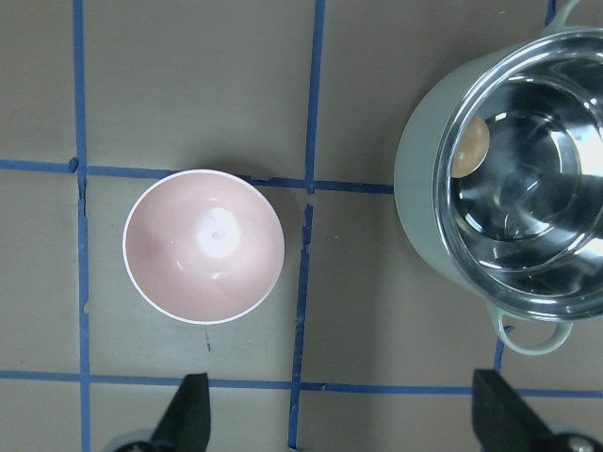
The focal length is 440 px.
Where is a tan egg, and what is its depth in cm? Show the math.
Location: (472, 151)
Edges: (460, 177), (485, 122)
Size in pixels = √((485 - 460)² + (177 - 122)²) = 60 px
True size ≈ 5.6 cm
Depth = focal length × true size / size in pixels = 440 × 5.6 / 60 = 41.1 cm
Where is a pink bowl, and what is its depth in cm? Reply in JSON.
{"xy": [203, 244], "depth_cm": 46.4}
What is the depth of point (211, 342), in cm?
49.5
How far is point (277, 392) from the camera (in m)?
0.510
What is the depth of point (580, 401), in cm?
53.6
